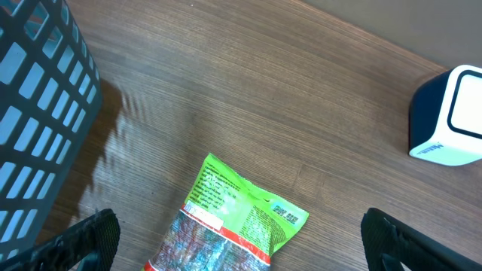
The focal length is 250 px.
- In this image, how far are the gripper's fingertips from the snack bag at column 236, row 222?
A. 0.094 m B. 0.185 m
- B.
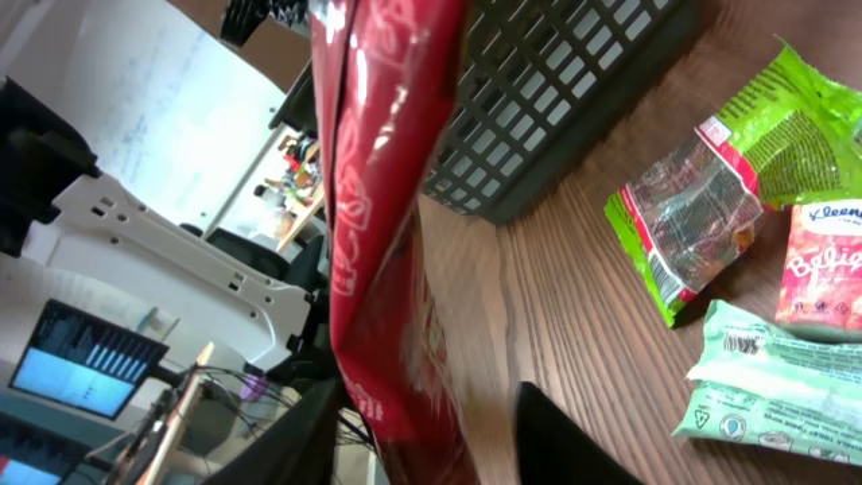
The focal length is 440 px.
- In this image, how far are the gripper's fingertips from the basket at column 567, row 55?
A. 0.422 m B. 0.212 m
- A.
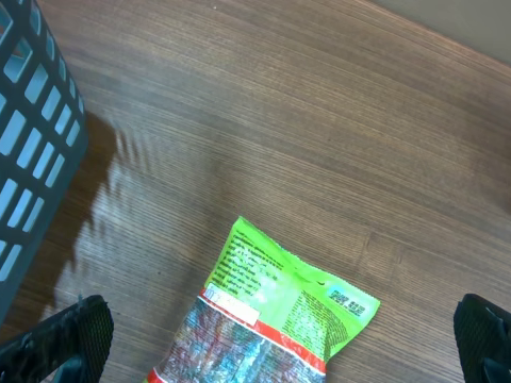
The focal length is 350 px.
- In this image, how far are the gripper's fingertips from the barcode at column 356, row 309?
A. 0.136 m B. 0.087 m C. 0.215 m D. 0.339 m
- C.
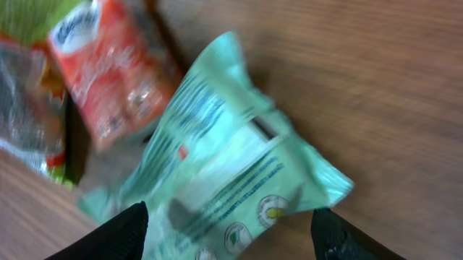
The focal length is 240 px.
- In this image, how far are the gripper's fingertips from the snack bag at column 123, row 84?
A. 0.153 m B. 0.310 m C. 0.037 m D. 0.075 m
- D.
